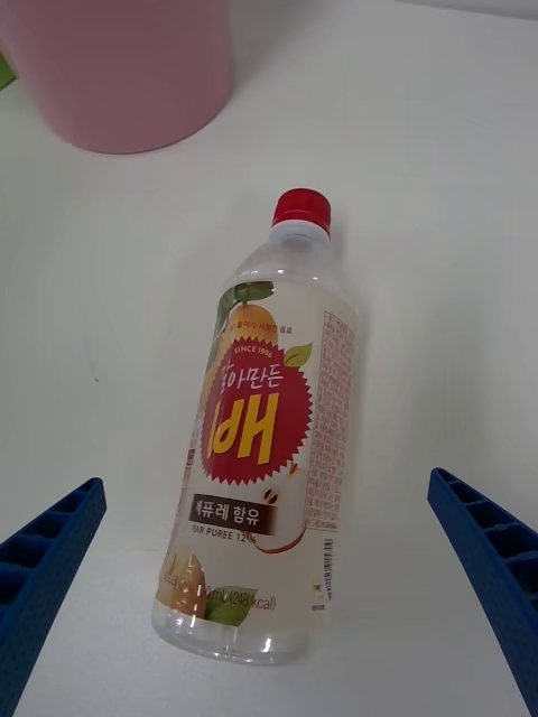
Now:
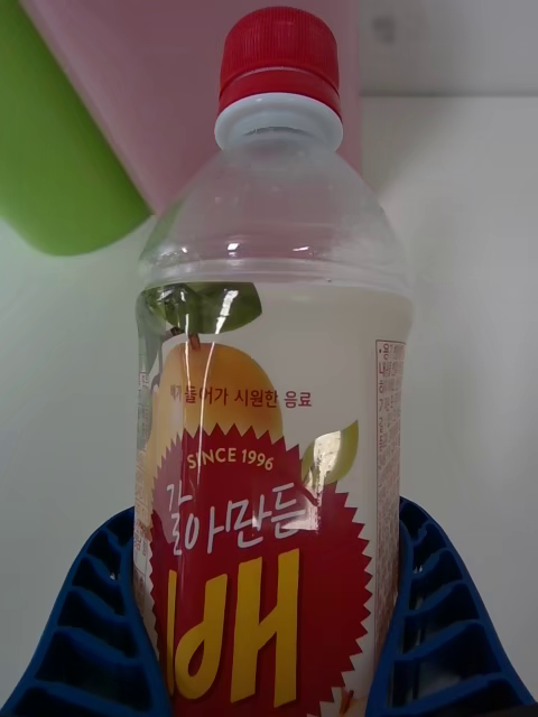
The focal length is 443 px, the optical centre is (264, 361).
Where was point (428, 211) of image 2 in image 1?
[290, 98]
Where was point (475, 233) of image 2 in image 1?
[328, 121]
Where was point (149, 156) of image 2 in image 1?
out of view
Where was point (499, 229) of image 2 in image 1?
[349, 118]
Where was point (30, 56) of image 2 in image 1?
out of view
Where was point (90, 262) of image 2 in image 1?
out of view
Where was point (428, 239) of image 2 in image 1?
[288, 123]
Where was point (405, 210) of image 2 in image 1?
[270, 96]
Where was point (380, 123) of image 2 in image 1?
[255, 10]
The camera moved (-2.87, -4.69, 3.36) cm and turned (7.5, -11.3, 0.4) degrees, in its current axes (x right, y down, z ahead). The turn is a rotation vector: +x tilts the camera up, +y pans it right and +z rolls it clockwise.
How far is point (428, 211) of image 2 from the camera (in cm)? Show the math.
Match in image 1: (290, 98)
Lens distortion: small
Corrected for the turn = (290, 98) rotated by (-7.5, 11.3, -0.4) degrees = (374, 164)
Parallax in x = 374 − 428 = -54 px
Pixels from centre = 374 − 264 = 110 px
Depth = (focal length × move right − pixels from centre × move ahead) ÷ parallax = (443 × (-2.87) − 110 × 3.36) ÷ (-54) = (-1271.41 − 369.6) ÷ (-54) = -1641.01 ÷ (-54) = 30.4 cm
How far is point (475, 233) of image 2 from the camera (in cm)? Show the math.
Match in image 1: (328, 121)
Lens distortion: small
Corrected for the turn = (328, 121) rotated by (-7.5, 11.3, -0.4) degrees = (413, 182)
Parallax in x = 413 − 475 = -62 px
Pixels from centre = 413 − 264 = 149 px
Depth = (focal length × move right − pixels from centre × move ahead) ÷ parallax = (443 × (-2.87) − 149 × 3.36) ÷ (-62) = (-1271.41 − 500.64) ÷ (-62) = -1772.05 ÷ (-62) = 28.6 cm
